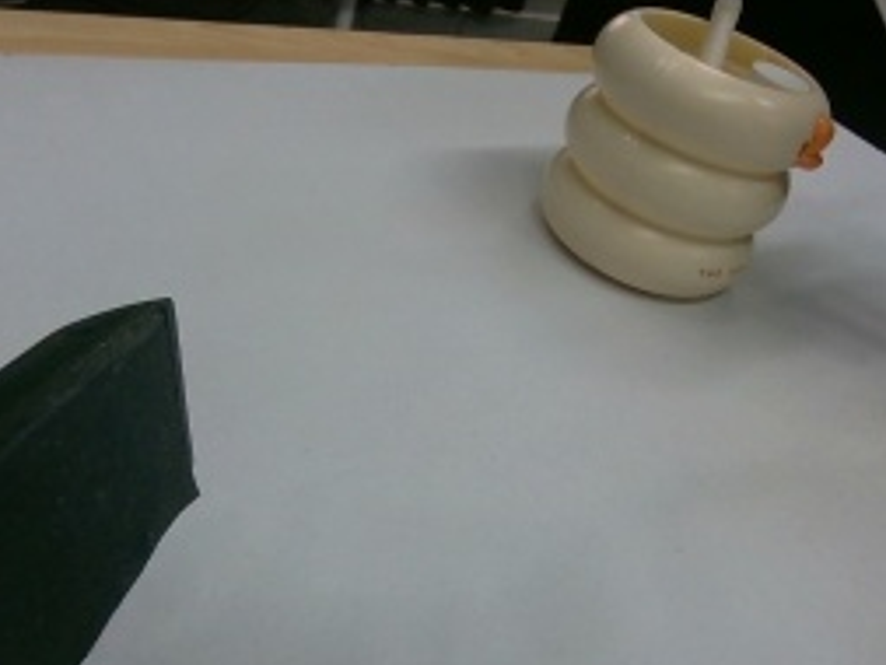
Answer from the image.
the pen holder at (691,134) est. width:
9.6 centimeters
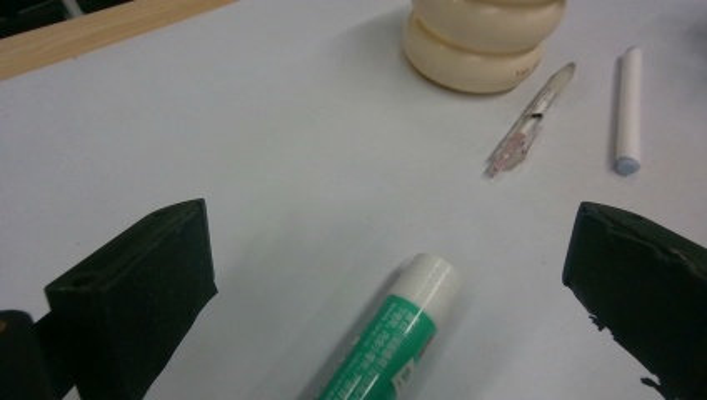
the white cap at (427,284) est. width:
2.3 centimeters
